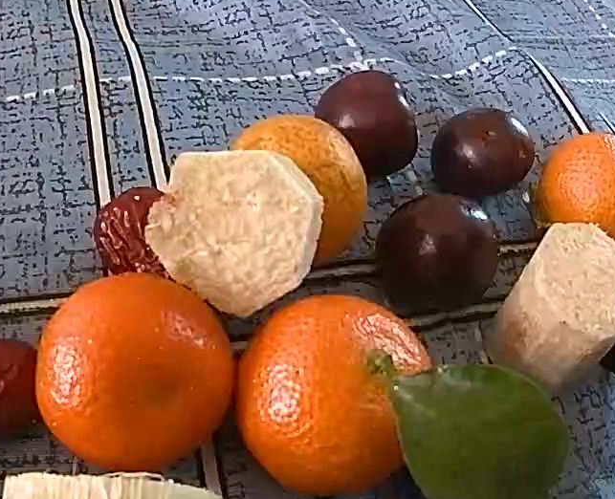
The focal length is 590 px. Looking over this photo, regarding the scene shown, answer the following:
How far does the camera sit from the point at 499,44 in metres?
0.20

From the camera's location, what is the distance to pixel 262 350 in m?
0.10

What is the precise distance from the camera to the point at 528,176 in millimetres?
170

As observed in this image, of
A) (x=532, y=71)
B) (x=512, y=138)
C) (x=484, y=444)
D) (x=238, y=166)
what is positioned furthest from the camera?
(x=532, y=71)

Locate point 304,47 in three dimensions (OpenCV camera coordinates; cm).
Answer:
(0.1, -6.4, 18.1)

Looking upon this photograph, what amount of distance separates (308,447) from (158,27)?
14.7 cm

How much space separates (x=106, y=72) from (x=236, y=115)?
0.133ft

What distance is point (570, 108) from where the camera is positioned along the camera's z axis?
18.2cm

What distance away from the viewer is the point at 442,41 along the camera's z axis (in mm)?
199

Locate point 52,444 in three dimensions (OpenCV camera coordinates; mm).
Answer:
(-49, 39, 103)

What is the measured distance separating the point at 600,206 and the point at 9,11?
18.7cm

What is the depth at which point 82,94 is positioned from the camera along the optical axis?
6.10 inches

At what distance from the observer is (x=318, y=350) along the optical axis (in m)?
0.10

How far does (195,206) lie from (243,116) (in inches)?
2.78

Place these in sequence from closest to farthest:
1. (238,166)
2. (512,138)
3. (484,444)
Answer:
1. (484,444)
2. (238,166)
3. (512,138)

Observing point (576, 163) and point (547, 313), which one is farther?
point (576, 163)

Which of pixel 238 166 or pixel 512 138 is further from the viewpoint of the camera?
pixel 512 138

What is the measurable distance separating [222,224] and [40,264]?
0.05 m

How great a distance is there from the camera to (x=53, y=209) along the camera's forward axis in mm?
134

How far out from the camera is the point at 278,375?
0.10m

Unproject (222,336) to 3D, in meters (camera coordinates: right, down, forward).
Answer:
(-0.015, 0.015, 0.100)

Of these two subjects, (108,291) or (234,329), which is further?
(234,329)

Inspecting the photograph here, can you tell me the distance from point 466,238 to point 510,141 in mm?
40
